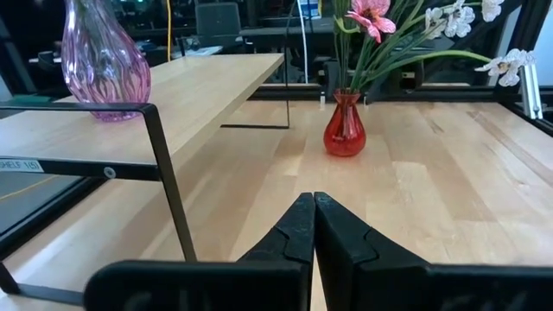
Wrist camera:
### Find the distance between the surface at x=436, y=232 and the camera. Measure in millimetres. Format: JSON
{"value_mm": 304}

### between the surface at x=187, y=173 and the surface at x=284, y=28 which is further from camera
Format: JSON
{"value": "surface at x=284, y=28"}

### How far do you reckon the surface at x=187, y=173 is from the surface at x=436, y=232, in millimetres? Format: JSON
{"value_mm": 354}

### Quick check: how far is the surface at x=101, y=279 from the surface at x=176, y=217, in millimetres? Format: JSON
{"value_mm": 147}

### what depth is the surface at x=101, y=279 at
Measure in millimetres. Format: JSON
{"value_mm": 36}

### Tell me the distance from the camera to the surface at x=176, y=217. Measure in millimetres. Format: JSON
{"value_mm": 176}

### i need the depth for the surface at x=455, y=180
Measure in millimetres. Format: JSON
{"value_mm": 389}

